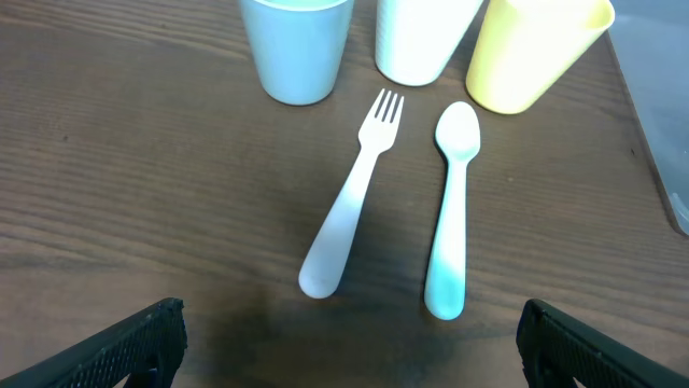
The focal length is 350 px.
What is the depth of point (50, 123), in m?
0.23
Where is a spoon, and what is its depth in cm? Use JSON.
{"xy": [458, 134], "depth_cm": 25.3}
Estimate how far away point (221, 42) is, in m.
0.29
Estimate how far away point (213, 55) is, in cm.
28.2
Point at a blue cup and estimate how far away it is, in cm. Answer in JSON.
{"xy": [295, 32], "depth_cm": 19.9}
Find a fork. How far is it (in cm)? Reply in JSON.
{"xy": [321, 271], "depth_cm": 19.4}
